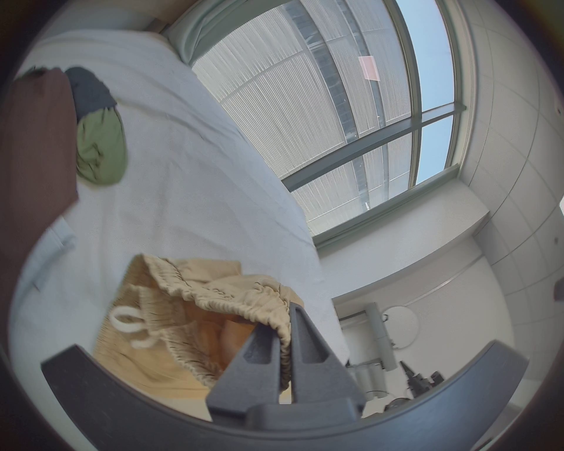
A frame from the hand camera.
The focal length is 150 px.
Query: Where along the depth axis is the point at (393, 262), counting from the camera?
[A] 2.9 m
[B] 1.6 m
Result: [B] 1.6 m
Query: Which is closer to the camera if you compare the point at (349, 311) and the point at (372, 171)?
[A] the point at (349, 311)
[B] the point at (372, 171)
Result: [B] the point at (372, 171)
Query: Need to know how much deeper the point at (372, 192) is than the point at (240, 258).
[A] 1.4 m
[B] 2.9 m
[C] 2.0 m
Result: [A] 1.4 m
Query: How far is the point at (399, 235) from where the picture was taken?
[A] 1.7 m
[B] 2.9 m
Result: [A] 1.7 m
Query: For the log: distance between the point at (393, 262) and the point at (399, 235)?
[A] 0.4 m
[B] 0.8 m
Result: [A] 0.4 m
Query: Can you estimate how far the point at (182, 236) is from the point at (372, 192)?
[A] 3.5 m
[B] 5.8 m
[C] 2.1 m
Result: [C] 2.1 m
Query: If I drew a straight line from the point at (240, 258) to the point at (349, 311), how long would it be?
[A] 2.5 m
[B] 1.2 m
Result: [A] 2.5 m
